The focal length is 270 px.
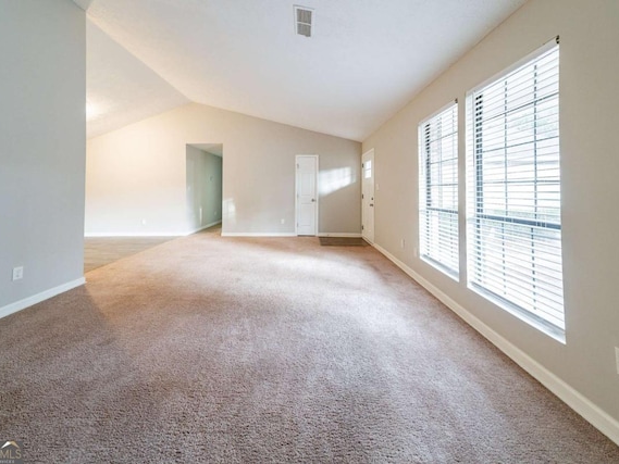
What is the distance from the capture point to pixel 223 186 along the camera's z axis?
660 cm

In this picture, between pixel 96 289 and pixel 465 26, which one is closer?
pixel 465 26

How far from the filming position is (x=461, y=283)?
2.33 m

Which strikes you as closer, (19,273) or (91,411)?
(91,411)

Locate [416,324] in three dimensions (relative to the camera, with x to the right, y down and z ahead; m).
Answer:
(0.82, 0.71, 2.13)

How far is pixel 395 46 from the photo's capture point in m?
2.40

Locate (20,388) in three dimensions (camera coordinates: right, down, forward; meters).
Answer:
(-1.44, 0.78, 1.31)

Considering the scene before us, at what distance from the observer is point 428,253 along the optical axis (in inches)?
124

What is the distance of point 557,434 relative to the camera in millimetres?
1136

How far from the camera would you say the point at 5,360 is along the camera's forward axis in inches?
60.9

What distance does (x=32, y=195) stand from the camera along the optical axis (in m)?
2.34

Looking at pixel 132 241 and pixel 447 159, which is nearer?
pixel 447 159

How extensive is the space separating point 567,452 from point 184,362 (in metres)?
1.77

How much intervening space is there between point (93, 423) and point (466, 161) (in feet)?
9.28

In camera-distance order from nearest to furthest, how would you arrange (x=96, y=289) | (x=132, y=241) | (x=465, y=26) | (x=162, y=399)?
1. (x=162, y=399)
2. (x=465, y=26)
3. (x=96, y=289)
4. (x=132, y=241)

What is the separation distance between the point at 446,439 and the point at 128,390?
145cm

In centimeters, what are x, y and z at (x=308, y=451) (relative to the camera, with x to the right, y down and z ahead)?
(-1, 82, 102)

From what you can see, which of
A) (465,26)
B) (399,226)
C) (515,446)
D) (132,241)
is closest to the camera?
(515,446)

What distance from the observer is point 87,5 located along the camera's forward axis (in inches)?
112

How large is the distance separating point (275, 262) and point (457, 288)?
2.50m

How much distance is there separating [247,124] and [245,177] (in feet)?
4.17

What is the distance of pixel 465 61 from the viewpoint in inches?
89.4

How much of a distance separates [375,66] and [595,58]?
197 centimetres
